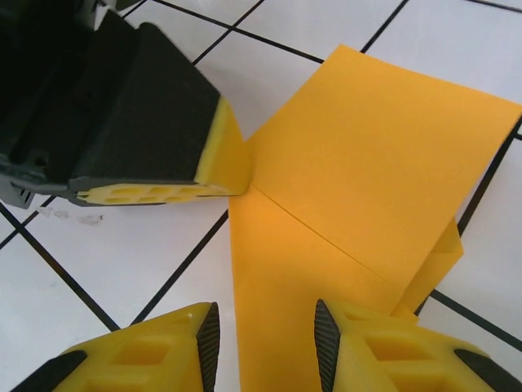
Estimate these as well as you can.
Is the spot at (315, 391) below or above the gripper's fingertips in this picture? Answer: Below
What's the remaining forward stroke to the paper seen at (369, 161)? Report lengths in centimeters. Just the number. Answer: 7.4
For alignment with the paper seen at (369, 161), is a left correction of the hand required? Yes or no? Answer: No
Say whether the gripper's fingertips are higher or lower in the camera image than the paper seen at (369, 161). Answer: Lower
